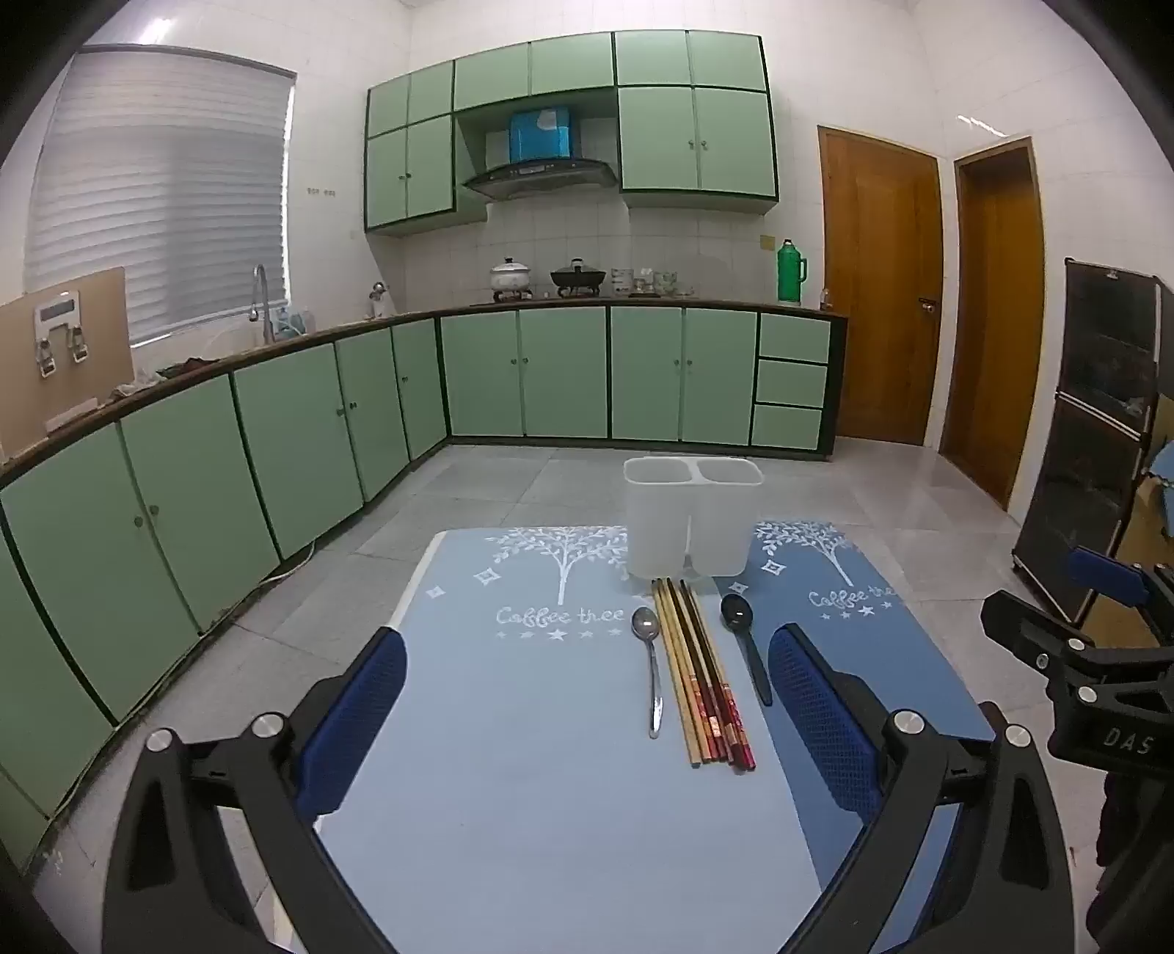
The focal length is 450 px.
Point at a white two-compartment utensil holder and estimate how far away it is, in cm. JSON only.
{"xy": [692, 514], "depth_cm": 47.0}
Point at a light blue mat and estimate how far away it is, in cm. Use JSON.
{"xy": [514, 734], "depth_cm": 31.9}
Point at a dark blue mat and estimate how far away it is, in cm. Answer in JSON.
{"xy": [844, 610], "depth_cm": 42.9}
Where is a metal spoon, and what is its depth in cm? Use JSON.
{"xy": [650, 665], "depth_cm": 38.6}
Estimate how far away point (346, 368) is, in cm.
153.2
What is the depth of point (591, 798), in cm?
26.7
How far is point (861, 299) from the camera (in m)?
2.158
